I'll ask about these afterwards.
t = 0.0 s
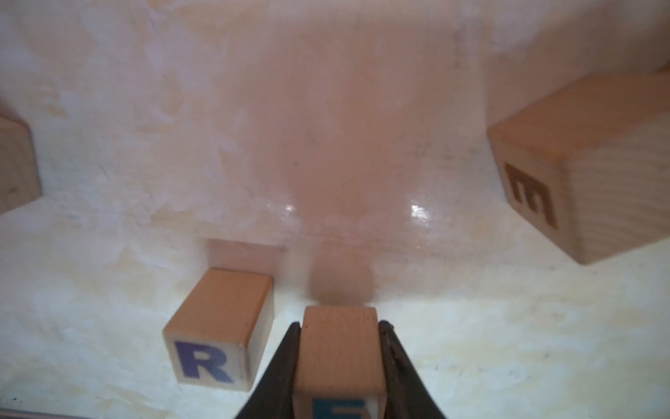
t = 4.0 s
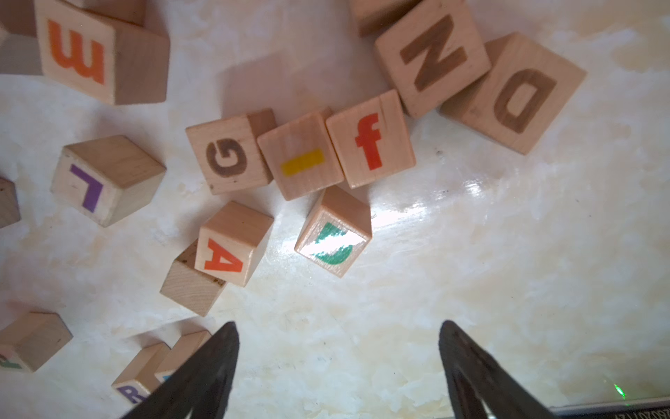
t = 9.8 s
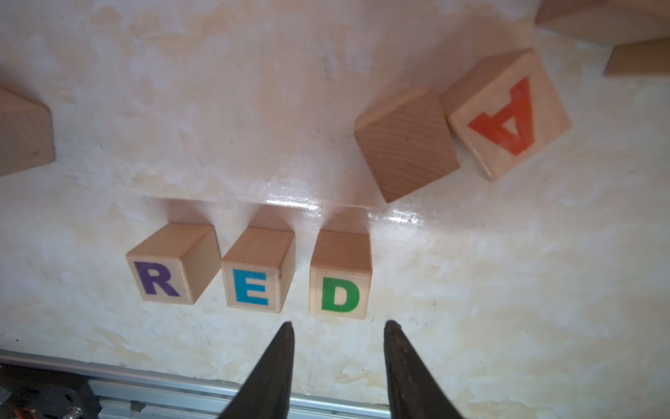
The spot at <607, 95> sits 98 millimetres from the camera.
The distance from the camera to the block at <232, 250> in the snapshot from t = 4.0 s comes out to 121 millimetres.
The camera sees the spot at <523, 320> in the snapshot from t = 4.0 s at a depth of 159 millimetres.
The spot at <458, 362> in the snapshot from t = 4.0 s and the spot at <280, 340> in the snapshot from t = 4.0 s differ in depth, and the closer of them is the spot at <458, 362> in the snapshot from t = 4.0 s.
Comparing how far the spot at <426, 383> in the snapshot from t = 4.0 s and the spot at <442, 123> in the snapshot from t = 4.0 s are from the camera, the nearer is the spot at <442, 123> in the snapshot from t = 4.0 s.
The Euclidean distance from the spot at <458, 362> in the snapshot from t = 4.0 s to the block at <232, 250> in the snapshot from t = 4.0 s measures 107 millimetres.
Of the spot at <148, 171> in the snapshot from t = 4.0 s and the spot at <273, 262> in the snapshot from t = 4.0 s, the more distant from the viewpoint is the spot at <273, 262> in the snapshot from t = 4.0 s.
